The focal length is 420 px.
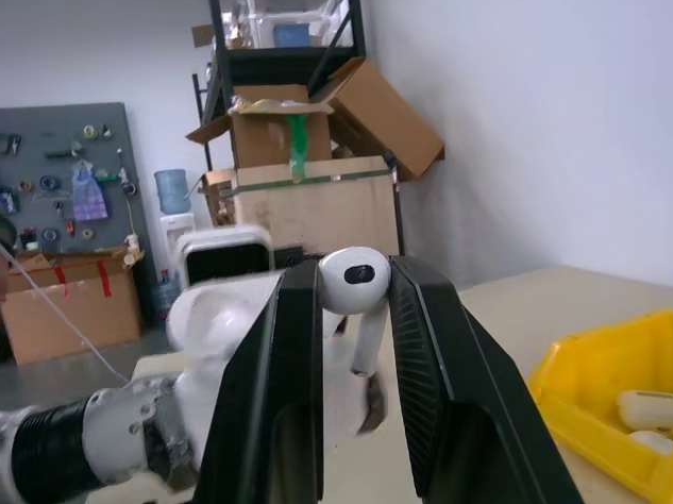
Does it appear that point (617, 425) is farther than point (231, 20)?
No

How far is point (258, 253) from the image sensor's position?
0.210 meters

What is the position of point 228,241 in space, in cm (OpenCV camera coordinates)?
(-5.2, -0.5, 20.2)

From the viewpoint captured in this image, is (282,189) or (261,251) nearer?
(261,251)

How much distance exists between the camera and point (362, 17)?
4.388 ft

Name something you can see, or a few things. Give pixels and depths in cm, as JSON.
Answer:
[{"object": "earbuds", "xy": [355, 286], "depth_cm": 9.6}]

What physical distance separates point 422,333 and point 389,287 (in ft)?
0.098

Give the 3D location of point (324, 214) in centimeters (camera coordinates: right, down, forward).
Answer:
(-2.9, -9.2, 102.3)

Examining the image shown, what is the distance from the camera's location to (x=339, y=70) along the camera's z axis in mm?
1114

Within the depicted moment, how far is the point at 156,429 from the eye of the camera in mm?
230

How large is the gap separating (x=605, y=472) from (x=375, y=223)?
31.86 inches

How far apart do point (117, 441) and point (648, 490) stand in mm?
319

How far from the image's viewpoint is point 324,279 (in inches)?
3.84

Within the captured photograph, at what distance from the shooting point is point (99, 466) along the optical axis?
23.7cm

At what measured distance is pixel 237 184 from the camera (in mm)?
959

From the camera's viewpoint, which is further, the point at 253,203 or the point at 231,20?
the point at 231,20

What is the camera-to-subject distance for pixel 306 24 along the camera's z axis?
1370 millimetres
